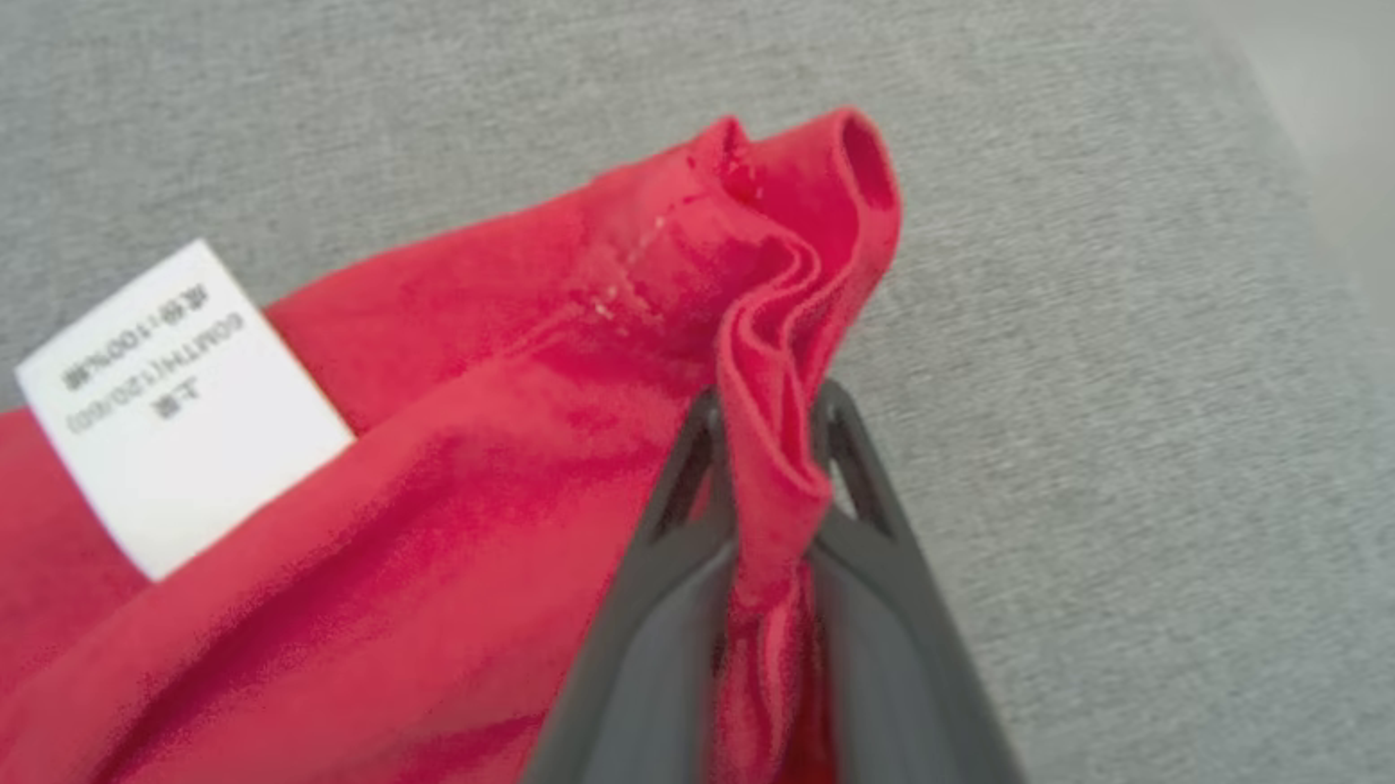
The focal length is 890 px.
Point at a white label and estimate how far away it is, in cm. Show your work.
Pixel: (185, 404)
Edges: (74, 481), (279, 335)
Apparent span = sqrt((279 - 74)^2 + (481 - 335)^2) = 252 px
Real span ≈ 4.1 cm
Depth = focal length * real span / apparent span = 890 * 4.1 / 252 = 14.5 cm
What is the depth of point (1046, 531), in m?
0.158
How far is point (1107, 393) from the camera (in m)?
0.167
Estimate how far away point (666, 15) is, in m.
0.187
